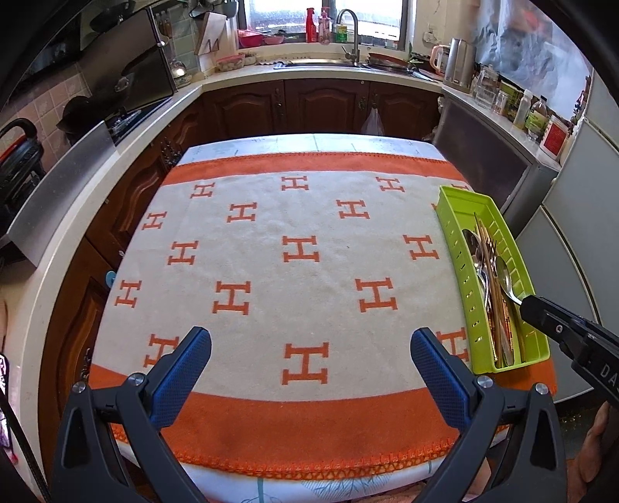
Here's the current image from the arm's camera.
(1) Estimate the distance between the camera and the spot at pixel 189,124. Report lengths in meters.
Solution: Around 0.708 meters.
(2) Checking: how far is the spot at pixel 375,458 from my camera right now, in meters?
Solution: Looks like 0.166 meters.
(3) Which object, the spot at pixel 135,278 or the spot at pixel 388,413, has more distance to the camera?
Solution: The farther one is the spot at pixel 135,278.
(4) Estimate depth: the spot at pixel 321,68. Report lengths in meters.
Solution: It's about 0.760 meters away.
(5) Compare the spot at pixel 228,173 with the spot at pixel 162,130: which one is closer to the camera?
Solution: Pretty sure it's the spot at pixel 228,173.
